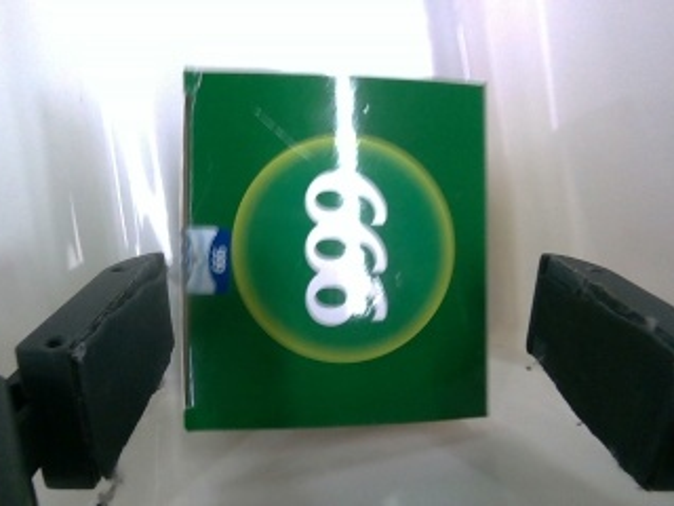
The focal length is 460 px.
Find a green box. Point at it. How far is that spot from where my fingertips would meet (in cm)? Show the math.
Where the fingertips would meet: pixel (349, 279), depth: about 11.2 cm
Green box: pixel (333, 254), depth: about 11.3 cm
Forward = object depth - fingertip depth = 11.3 - 11.2 = 0.1 cm
Right of the fingertips: about -0.4 cm
Down from the fingertips: about -0.6 cm
Straight-line distance = sqrt(forward^2 + right^2 + down^2) = sqrt(0.1^2 + (-0.4)^2 + (-0.6)^2) = 0.7 cm
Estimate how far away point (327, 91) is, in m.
0.114
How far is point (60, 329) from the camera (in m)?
0.068
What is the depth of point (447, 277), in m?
0.116
